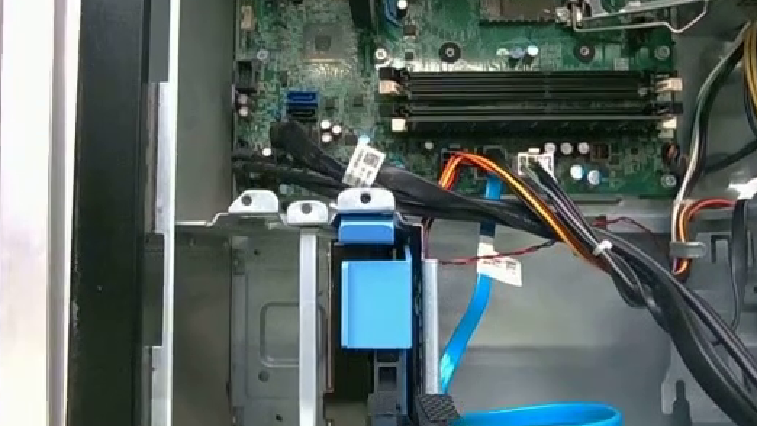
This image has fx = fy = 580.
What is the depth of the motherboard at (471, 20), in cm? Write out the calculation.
Real span ≈ 22.7 cm
Edges: (240, 20), (654, 20)
Span in pixels = 654 - 240 = 414 px
Depth = focal length × real span / span in pixels = 580 × 22.7 / 414 = 31.8 cm
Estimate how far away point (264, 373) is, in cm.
32.3
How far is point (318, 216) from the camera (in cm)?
17.3
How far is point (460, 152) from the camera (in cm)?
28.8
